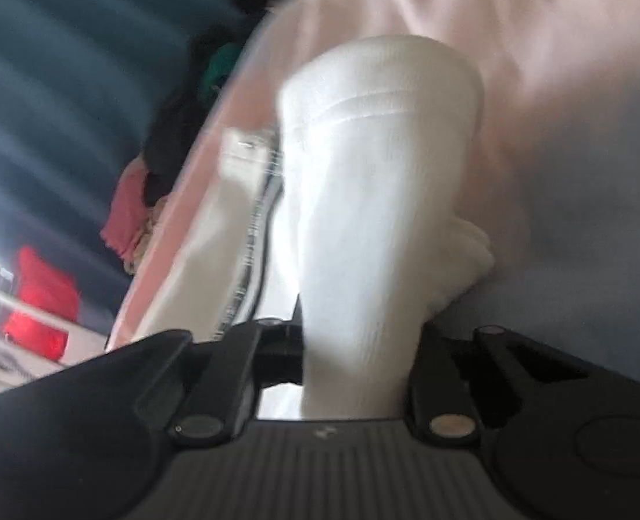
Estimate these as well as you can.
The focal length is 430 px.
> Pick the nearer of the surface at [557, 55] and the surface at [52, 360].
It's the surface at [557, 55].
> distance camera the surface at [20, 161]
Give it in centimetres.
About 113.8 centimetres from the camera.
> Work out how far the surface at [73, 491] is from the surface at [68, 342]. Give it in centimetres.
Close to 112.2 centimetres.
> Report the depth value at the surface at [508, 146]. Give it in centimetres.
Roughly 14.8 centimetres from the viewpoint.
> Find the distance between the surface at [600, 260] and the camera. Give it in centimetres.
Approximately 10.7 centimetres.
> Estimate depth: the surface at [68, 342]. Give it in centimetres.
96.6 centimetres, roughly.
